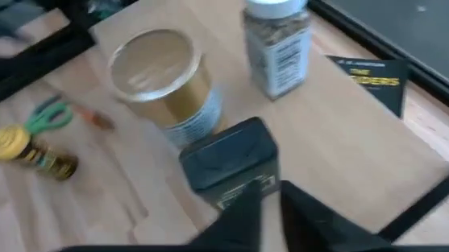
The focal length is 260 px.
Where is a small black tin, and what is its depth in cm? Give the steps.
Location: (226, 165)
Opposite edges: (189, 185), (278, 148)
Apparent span = sqrt((278 - 189)**2 + (185 - 148)**2) = 96 px
True span ~ 5.6 cm
Depth = focal length * true span / apparent span = 260 * 5.6 / 96 = 15.2 cm
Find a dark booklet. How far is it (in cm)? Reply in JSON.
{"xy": [367, 80], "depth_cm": 40.2}
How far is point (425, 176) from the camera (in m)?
0.21
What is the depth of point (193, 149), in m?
0.16
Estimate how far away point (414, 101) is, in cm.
40.2
